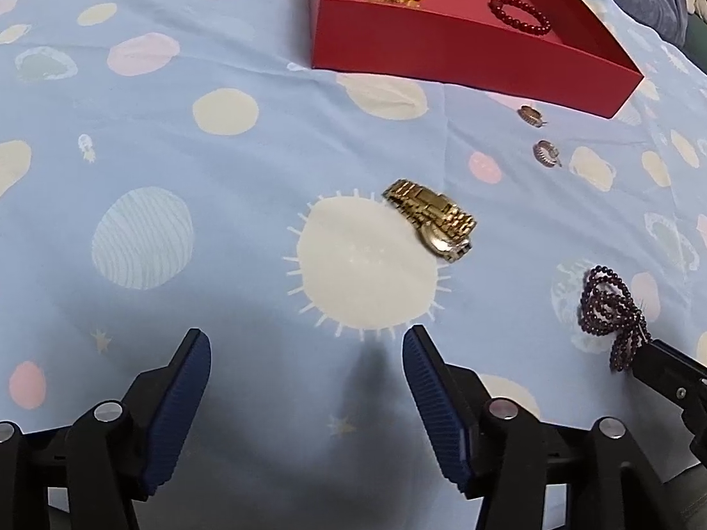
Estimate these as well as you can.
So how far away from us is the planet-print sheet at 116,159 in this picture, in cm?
17.5cm
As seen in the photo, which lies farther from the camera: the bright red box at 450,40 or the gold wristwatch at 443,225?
The bright red box
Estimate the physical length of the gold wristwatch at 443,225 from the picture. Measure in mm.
46mm
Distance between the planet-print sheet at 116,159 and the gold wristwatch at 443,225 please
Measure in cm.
15.7cm
